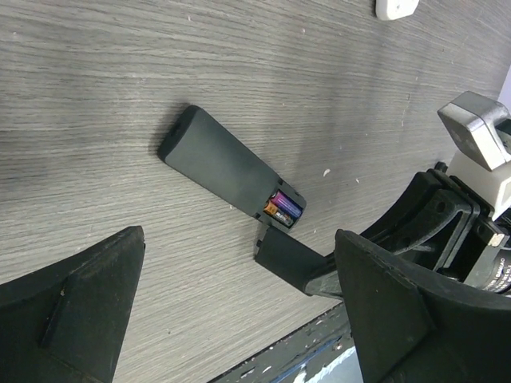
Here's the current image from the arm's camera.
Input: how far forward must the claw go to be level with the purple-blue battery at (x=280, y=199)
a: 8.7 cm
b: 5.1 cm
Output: a: 8.7 cm
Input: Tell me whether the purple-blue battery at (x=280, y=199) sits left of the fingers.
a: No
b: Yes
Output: a: No
